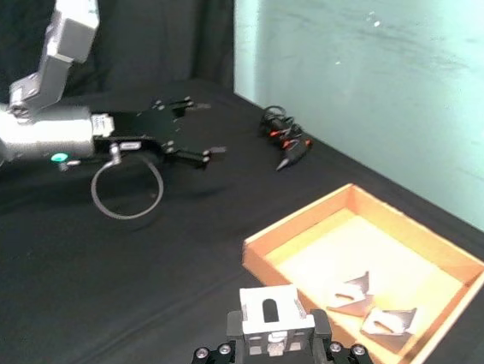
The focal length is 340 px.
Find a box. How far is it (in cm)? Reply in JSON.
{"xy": [346, 235], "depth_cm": 45.4}
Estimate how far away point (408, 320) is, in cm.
32.1
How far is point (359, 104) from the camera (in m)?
0.89
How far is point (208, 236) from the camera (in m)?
0.43
